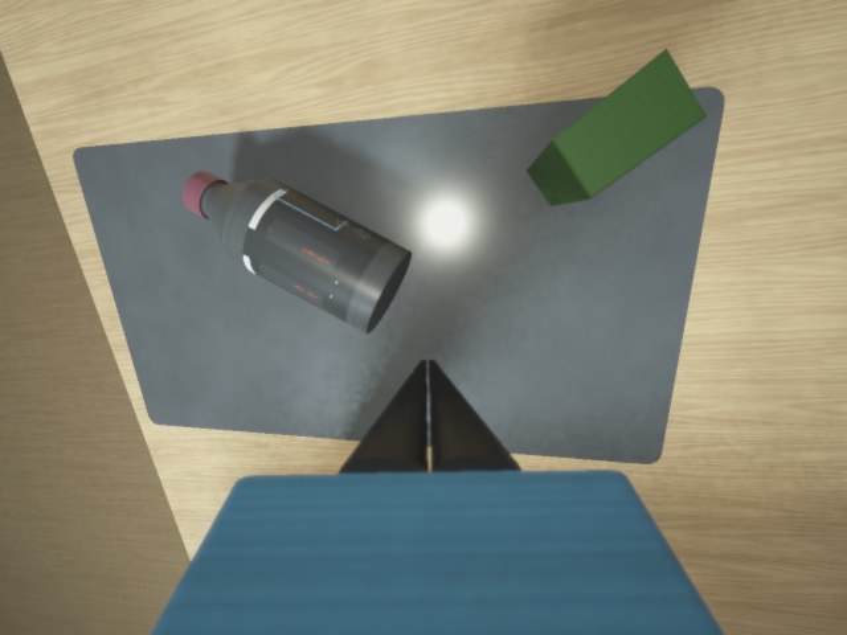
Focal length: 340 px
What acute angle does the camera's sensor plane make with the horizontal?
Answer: approximately 19°
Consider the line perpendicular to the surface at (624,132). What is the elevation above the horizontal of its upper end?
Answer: approximately 90°
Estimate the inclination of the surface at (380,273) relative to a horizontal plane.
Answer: approximately 33°
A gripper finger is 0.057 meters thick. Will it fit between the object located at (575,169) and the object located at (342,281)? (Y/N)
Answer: Y
